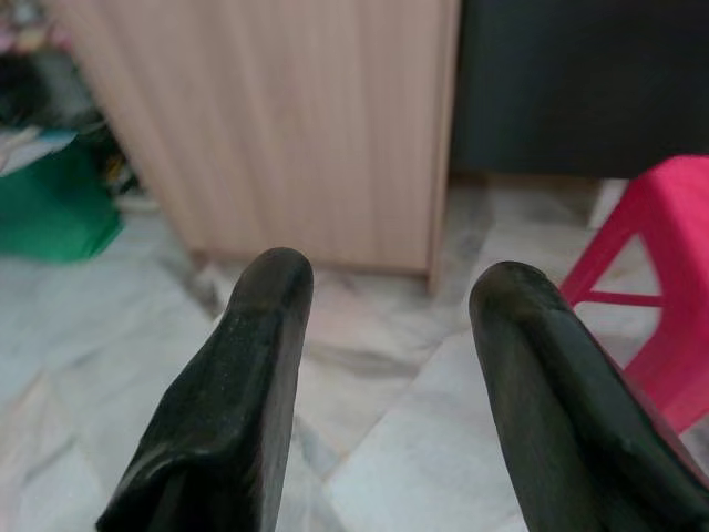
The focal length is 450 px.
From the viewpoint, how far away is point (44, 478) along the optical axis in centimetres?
78.3

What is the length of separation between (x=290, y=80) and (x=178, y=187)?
34.7 centimetres

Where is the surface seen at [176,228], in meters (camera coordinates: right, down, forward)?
(-0.385, -0.079, 0.951)

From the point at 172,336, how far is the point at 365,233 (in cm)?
46.8

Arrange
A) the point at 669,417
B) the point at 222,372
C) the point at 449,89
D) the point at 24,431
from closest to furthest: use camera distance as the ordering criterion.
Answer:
the point at 222,372, the point at 669,417, the point at 449,89, the point at 24,431

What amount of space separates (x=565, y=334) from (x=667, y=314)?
18.92 inches

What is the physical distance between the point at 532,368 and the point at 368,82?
620 millimetres

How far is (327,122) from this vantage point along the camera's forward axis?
2.263ft

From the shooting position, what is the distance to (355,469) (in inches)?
29.29

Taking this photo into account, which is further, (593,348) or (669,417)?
(669,417)

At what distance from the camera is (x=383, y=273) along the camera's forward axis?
1027 mm

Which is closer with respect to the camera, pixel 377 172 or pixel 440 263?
pixel 377 172

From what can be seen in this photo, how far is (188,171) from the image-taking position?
2.705ft

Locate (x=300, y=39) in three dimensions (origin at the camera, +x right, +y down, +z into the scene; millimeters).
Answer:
(-77, -304, 599)

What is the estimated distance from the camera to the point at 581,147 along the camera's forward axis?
834 millimetres

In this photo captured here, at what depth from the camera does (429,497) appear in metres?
0.706

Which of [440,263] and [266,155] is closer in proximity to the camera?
[266,155]

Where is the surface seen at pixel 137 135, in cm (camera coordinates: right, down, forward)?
(-38.8, -22.9, 78.5)

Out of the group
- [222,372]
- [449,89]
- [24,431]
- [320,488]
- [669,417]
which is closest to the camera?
[222,372]

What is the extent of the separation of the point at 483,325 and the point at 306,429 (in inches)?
29.89

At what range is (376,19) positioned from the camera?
1.841 ft

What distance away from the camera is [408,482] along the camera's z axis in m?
0.723

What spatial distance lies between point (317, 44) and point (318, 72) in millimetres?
39
